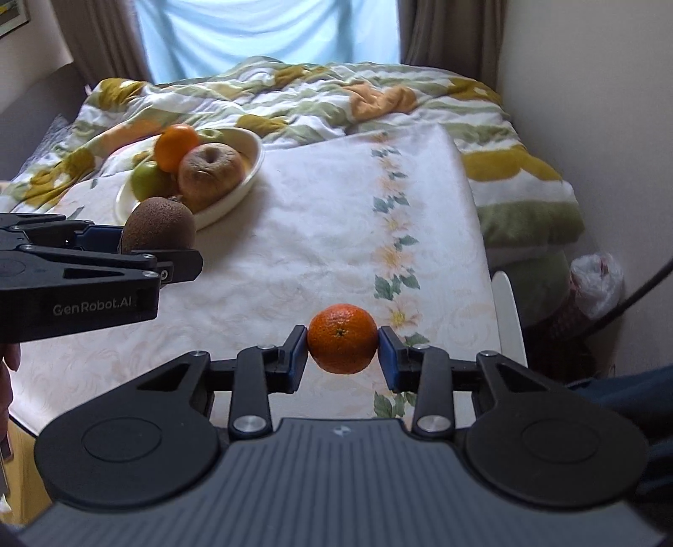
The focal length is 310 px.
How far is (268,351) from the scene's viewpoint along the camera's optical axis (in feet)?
0.32

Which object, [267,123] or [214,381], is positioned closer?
[214,381]

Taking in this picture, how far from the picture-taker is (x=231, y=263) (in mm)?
273

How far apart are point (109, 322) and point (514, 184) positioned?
541mm

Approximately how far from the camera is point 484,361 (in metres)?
0.08

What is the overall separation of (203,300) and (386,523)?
9.82 inches

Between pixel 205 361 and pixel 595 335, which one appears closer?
pixel 205 361

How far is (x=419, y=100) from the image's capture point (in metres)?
0.82

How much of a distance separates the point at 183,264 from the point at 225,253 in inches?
4.85

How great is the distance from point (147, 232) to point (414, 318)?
0.19 meters

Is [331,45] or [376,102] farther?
[331,45]

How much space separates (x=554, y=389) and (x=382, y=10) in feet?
5.14

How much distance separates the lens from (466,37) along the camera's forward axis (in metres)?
1.01

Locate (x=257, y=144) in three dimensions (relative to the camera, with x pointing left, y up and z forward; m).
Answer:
(0.096, 0.133, 0.339)

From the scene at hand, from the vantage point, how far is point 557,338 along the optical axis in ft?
1.92

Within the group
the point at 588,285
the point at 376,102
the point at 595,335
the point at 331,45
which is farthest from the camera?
the point at 331,45

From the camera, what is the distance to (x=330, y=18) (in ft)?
3.72

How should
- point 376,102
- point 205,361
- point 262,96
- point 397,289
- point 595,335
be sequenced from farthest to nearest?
point 262,96 > point 376,102 > point 595,335 > point 397,289 > point 205,361

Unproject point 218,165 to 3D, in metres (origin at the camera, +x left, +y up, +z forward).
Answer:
(0.115, 0.088, 0.274)

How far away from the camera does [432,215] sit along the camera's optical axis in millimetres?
290

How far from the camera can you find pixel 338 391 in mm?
198

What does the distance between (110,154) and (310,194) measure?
91.9cm

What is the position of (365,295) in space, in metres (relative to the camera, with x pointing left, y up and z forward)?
(-0.020, -0.029, 0.244)
